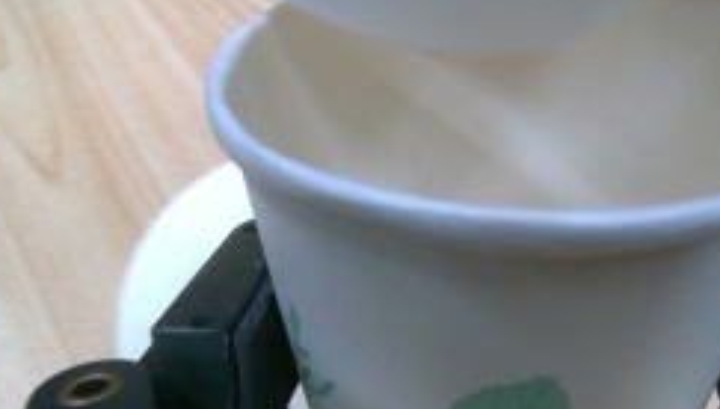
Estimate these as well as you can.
Operator: Say the depth of the paper cup at 528,339. A rough figure will do.
Robot: About 51 mm.
Operator: How far back from the lens is the spot at pixel 140,60? A rough figure will do.
Robot: About 209 mm.
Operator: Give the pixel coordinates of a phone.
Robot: No phone in view, so I can't say.
Operator: Could you estimate how far the spot at pixel 647,291 is from the camera? A rough figure will do.
Robot: About 48 mm.
